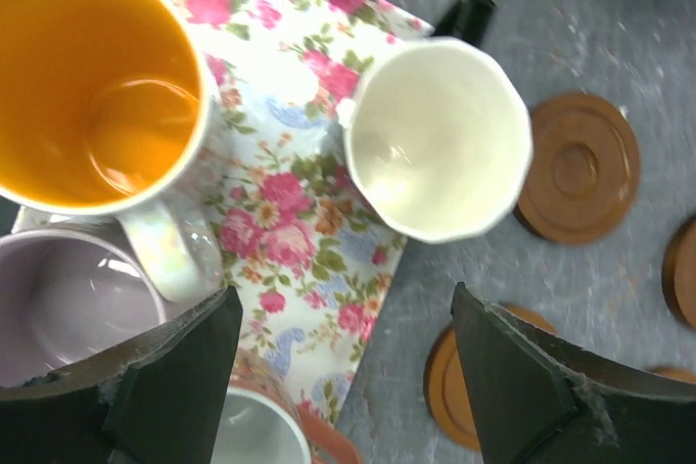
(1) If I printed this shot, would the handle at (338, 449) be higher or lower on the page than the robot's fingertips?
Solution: Lower.
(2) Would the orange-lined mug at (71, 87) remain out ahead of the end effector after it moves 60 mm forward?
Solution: Yes.
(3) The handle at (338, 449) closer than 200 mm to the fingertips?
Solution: Yes.
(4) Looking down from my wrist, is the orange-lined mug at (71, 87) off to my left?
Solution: Yes.
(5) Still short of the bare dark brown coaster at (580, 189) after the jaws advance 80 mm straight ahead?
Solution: Yes.
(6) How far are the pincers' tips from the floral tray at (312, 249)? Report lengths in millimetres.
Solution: 141
